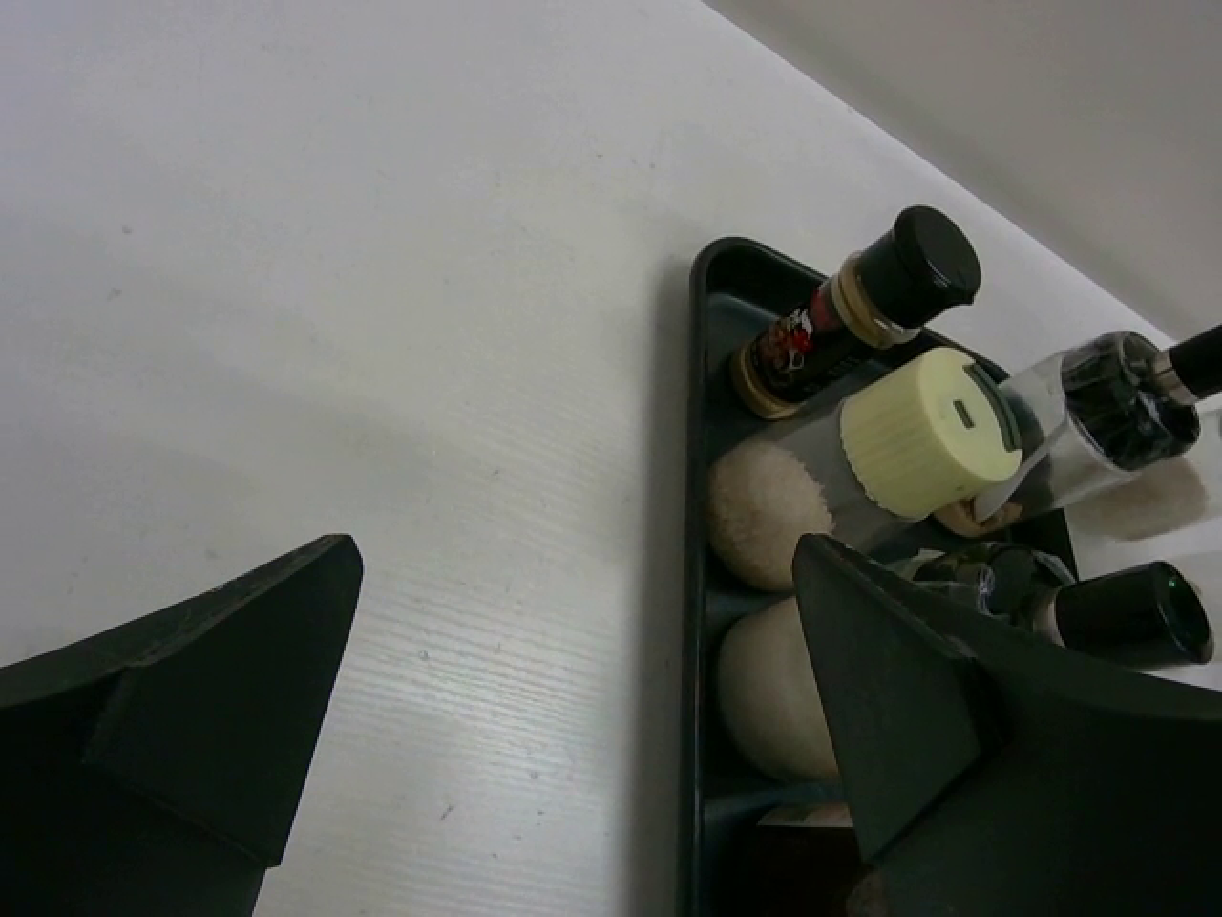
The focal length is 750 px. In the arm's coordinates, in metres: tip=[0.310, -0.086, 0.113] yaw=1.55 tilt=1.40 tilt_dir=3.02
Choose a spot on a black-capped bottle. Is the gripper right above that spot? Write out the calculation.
Black-capped bottle: at (896, 287)
Going straight down, the gripper lands at: (417, 660)
Offset right in the picture ≈ 0.130 m
Offset up in the picture ≈ 0.128 m
Picture right, in the arm's axes = (cos(yaw), sin(yaw)) = (cos(1.55), sin(1.55)) = (0.021, 1.000)
Picture up, in the arm's axes = (-sin(yaw), cos(yaw)) = (-1.000, 0.021)
Move = offset right × picture right + offset up × picture up = 0.130 × (0.021, 1.000) + 0.128 × (-1.000, 0.021) = (-0.125, 0.133) m
Target = tip + move = (0.310, -0.086) + (-0.125, 0.133) = (0.185, 0.047) m
Distance to move = √((-0.125)² + 0.133²) = 0.183 m
Lined up (within 0.02 m)? 0.183 ≥ 0.02, so no
